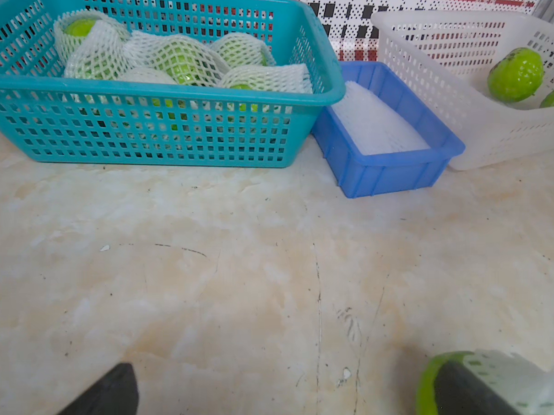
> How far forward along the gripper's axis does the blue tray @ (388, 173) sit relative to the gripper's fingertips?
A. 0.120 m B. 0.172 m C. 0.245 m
C. 0.245 m
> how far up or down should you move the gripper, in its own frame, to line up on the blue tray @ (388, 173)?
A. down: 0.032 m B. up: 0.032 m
A. down: 0.032 m
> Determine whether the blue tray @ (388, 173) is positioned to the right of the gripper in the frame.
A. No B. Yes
B. Yes
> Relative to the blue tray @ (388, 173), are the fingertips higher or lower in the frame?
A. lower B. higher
A. lower
